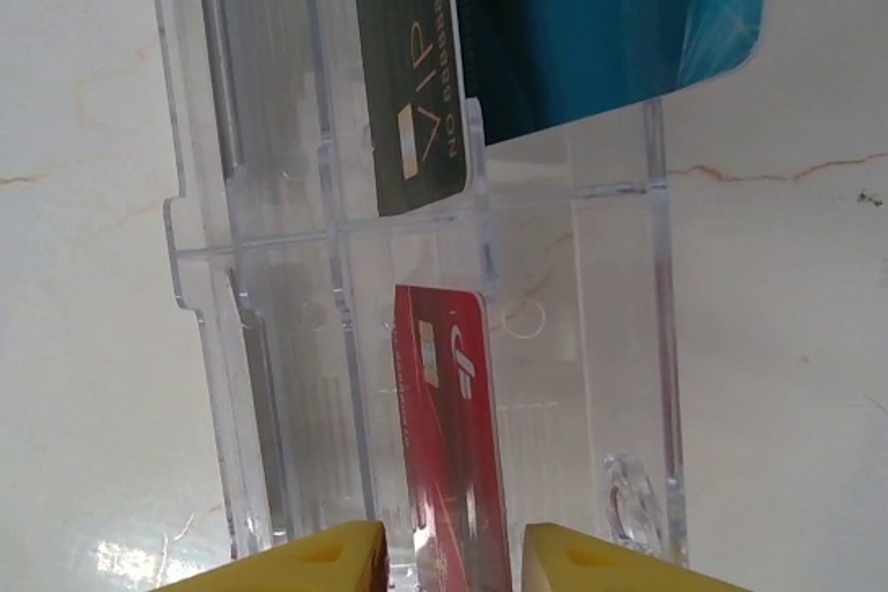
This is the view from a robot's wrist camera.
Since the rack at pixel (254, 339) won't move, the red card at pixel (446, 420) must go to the left in the image to meet it.
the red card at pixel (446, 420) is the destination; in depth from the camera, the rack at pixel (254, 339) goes closer
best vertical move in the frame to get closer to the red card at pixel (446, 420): up
